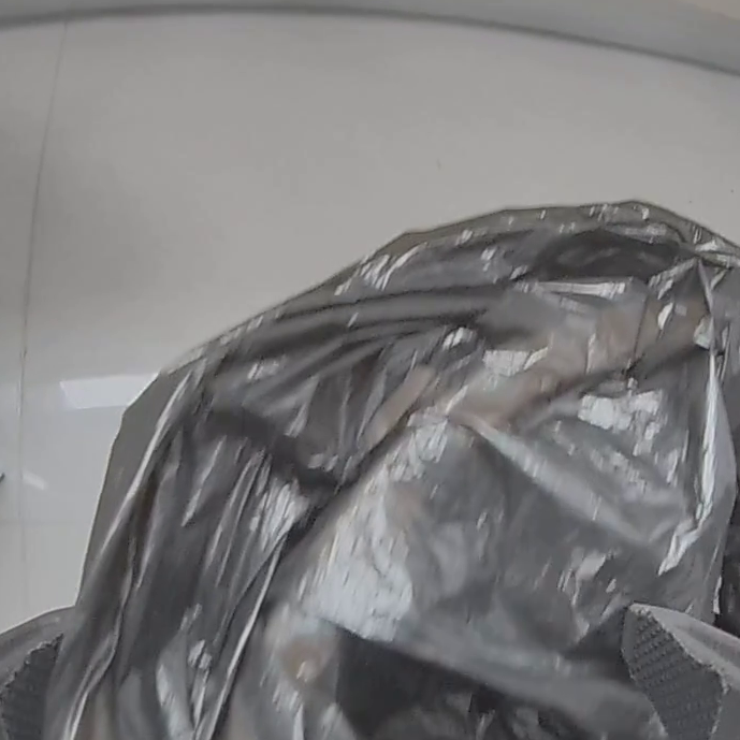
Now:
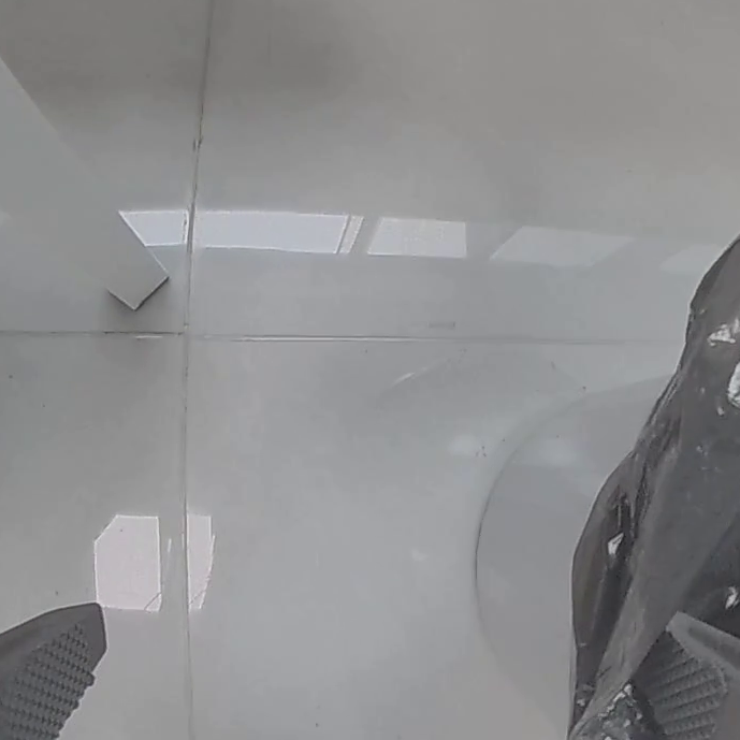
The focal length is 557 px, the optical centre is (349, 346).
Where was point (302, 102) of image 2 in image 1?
[109, 304]
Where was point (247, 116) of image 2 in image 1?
[64, 323]
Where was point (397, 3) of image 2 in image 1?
[192, 199]
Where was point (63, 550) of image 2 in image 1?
out of view
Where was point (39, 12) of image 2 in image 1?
out of view
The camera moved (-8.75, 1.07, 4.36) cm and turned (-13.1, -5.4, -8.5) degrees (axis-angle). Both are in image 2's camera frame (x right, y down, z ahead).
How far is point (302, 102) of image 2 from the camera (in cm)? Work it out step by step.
Same point in image 1: (109, 304)
Lens distortion: too large to triangulate
Depth by eye ≈ 30.4 cm
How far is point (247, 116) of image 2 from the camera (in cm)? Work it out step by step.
Same point in image 1: (64, 323)
Lens distortion: too large to triangulate
Depth by eye ≈ 29.9 cm
